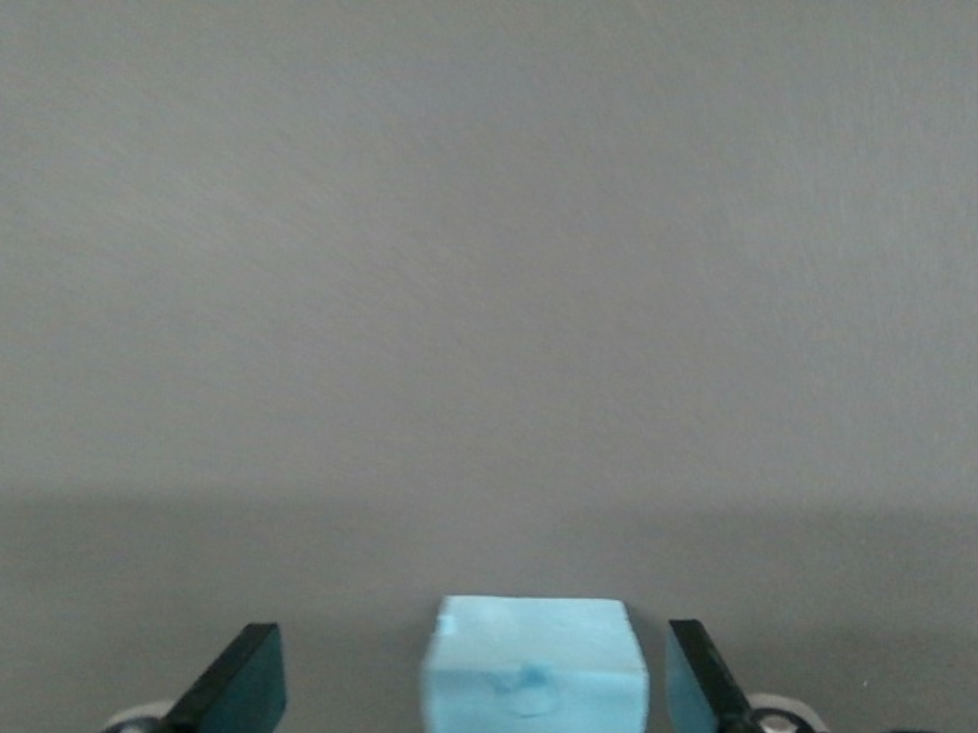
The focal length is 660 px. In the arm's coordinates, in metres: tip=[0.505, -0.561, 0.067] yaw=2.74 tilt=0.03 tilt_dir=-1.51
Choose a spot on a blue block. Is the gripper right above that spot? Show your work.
Blue block: pixel (531, 701)
Going straight down, the gripper lands at: (493, 576)
Offset right in the picture ≈ 0.013 m
Offset up in the picture ≈ -0.021 m
Picture right, in the arm's axes = (cos(yaw), sin(yaw)) = (cos(2.74), sin(2.74)) = (-0.920, 0.391)
Picture up, in the arm's axes = (-sin(yaw), cos(yaw)) = (-0.391, -0.920)
Move = offset right · picture right + offset up · picture up = 0.013 · (-0.920, 0.391) + (-0.021) · (-0.391, -0.920) = (-0.004, 0.024) m
Goal = tip + move = (0.505, -0.561) + (-0.004, 0.024) = (0.501, -0.537) m
Length of the move = √((-0.004)² + 0.024²) = 0.024 m
Lined up (within 0.02 m)? 0.024 ≥ 0.02, so no
